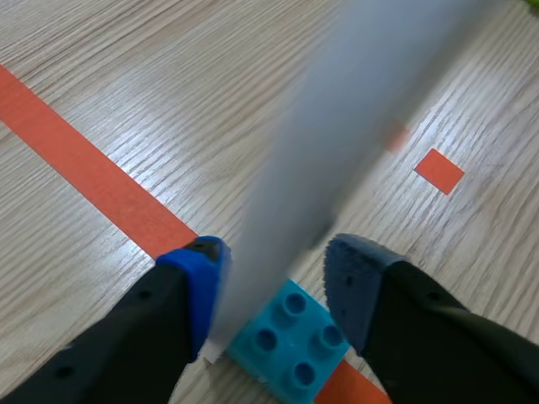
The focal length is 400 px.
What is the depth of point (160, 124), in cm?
18.9
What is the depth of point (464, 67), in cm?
22.4
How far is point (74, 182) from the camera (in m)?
0.17
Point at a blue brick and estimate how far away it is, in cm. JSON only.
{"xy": [287, 341], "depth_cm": 13.4}
